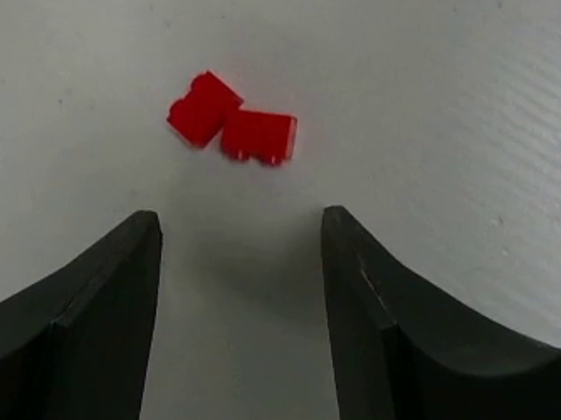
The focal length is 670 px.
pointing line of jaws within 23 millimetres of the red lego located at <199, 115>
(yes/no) yes
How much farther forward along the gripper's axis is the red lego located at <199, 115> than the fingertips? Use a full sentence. The approach-axis offset between the TCP and the red lego located at <199, 115> is 0.026 metres.
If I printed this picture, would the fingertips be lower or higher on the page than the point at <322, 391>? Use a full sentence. The fingertips are higher in the picture.
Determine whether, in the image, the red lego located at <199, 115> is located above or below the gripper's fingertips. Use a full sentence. In the image, the red lego located at <199, 115> is above the gripper's fingertips.
